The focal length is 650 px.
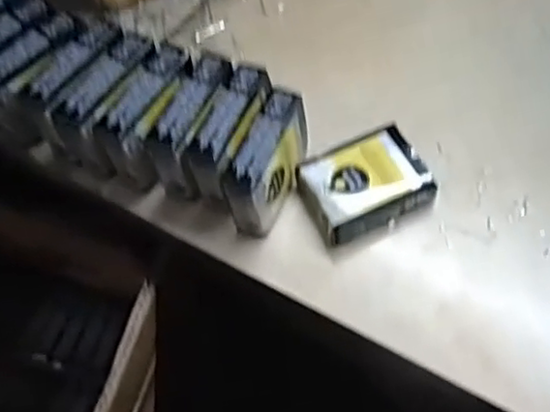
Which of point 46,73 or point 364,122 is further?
point 364,122

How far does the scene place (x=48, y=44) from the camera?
0.418 metres

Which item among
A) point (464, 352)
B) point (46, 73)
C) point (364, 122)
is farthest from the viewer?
point (364, 122)

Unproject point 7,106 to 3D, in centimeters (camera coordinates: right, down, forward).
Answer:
(-15.1, -5.6, 41.5)

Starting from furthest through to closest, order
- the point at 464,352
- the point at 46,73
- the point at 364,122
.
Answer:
the point at 364,122 > the point at 46,73 > the point at 464,352

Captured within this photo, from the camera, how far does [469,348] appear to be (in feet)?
1.176

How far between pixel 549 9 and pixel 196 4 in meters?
0.272

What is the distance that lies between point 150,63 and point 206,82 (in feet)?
0.120

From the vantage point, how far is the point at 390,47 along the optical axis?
0.482 metres

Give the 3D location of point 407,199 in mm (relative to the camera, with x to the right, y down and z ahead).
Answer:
(83, -4, 395)

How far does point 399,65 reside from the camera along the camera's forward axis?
475 mm

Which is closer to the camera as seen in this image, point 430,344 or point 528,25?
point 430,344

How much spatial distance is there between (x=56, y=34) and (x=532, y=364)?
341mm

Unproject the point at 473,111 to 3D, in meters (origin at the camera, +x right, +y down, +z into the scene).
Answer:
(0.140, -0.067, 0.445)

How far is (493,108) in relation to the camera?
0.445 m

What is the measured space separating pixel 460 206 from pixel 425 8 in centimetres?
17.7

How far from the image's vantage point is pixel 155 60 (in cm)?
40.8

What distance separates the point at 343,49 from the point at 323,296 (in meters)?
0.198

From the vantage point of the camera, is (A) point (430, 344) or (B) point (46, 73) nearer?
(A) point (430, 344)

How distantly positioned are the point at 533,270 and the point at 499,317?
4.0cm

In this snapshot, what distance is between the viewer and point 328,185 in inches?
15.58

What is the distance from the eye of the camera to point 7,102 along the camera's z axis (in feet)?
1.351

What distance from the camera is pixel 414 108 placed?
0.453 metres
